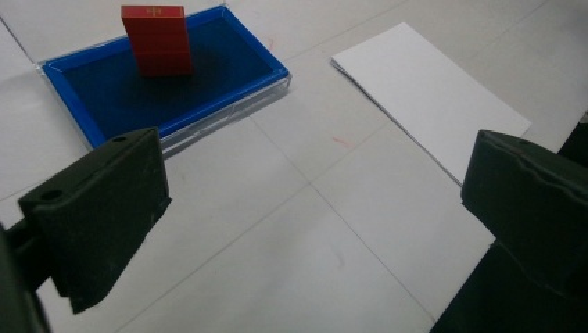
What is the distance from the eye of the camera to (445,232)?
0.644ft

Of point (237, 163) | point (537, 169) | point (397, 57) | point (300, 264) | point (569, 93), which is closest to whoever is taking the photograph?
point (537, 169)

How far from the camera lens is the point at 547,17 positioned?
35.6 cm

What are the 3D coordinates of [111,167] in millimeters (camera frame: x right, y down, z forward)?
(-40, 0, 65)

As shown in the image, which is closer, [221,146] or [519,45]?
[221,146]

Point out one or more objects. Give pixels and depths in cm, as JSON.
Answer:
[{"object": "red box", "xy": [157, 39], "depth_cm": 17.3}, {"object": "white sheet", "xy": [430, 97], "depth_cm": 25.2}, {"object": "blue tray", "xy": [229, 86], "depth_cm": 20.2}]

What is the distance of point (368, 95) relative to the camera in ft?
0.784

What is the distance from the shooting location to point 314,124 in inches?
8.59

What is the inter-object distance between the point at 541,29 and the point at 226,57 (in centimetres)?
36.2

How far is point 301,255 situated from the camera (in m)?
0.172

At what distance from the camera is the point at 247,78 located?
208 millimetres

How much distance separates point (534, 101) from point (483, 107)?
62 mm

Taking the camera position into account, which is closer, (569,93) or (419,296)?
(419,296)

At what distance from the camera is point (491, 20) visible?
13.02 inches

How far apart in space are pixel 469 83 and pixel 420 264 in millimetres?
180

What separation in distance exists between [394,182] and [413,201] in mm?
18

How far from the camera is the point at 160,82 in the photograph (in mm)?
194

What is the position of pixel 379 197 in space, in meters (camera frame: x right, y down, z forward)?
(0.056, 0.020, 0.199)
